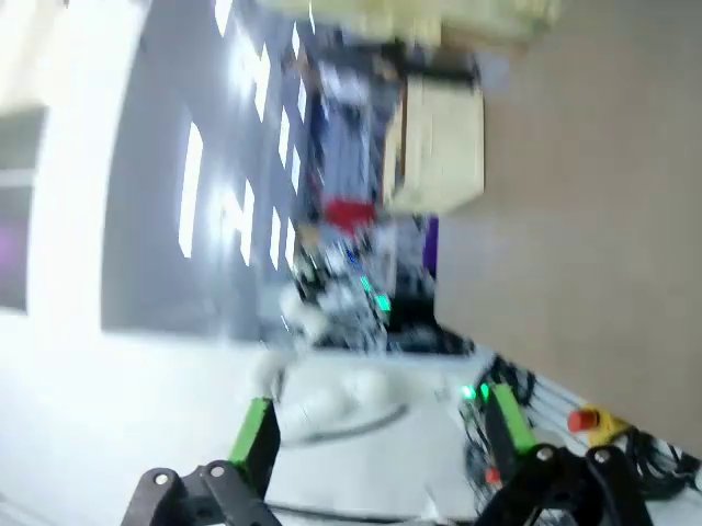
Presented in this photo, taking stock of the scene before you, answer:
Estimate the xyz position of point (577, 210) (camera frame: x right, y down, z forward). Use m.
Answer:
(0.333, -0.088, 0.516)

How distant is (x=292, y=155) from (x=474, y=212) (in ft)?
18.87

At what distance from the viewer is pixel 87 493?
1.93 metres

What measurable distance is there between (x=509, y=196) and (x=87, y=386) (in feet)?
7.90

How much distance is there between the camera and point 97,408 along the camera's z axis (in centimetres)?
194.1

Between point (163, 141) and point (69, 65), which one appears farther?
point (163, 141)

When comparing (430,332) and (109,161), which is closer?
(109,161)

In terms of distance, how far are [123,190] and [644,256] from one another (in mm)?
2687

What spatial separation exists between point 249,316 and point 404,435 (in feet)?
10.88

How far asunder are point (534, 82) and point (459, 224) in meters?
0.51

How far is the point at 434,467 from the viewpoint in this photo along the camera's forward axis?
2.05 m

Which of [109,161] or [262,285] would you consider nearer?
[109,161]

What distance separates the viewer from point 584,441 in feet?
1.94

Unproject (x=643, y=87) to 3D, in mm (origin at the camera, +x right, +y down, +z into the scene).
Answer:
(354, -223, 350)

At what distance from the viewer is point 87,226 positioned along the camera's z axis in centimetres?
199.4

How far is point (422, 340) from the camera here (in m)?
3.61

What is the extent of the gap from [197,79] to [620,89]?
11.559 ft

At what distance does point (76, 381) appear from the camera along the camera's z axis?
1.94m

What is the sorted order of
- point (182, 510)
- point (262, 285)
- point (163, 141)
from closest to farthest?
point (182, 510)
point (163, 141)
point (262, 285)

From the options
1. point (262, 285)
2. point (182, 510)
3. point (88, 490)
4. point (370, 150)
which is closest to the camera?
point (182, 510)

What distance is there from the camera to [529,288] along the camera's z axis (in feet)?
2.17

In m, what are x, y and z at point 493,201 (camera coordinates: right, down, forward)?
(0.317, -0.157, 0.844)

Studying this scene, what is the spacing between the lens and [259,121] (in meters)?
4.69
